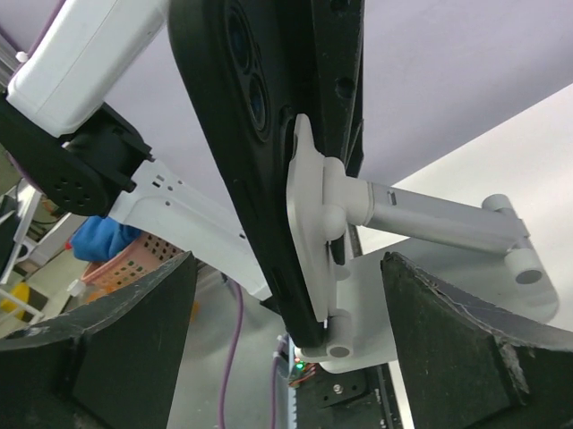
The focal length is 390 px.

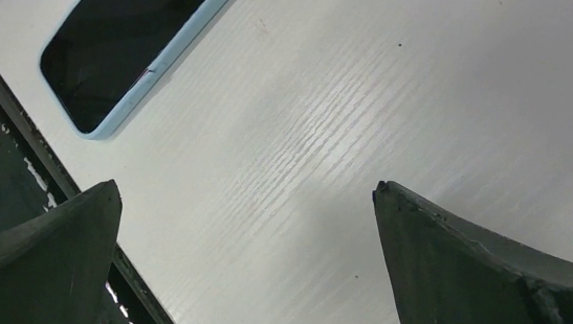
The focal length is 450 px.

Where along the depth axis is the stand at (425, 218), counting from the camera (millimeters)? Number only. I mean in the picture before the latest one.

150

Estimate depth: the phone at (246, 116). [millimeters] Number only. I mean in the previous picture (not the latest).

110

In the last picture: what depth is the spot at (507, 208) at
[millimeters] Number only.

181

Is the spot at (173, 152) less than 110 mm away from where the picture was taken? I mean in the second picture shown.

Nope.

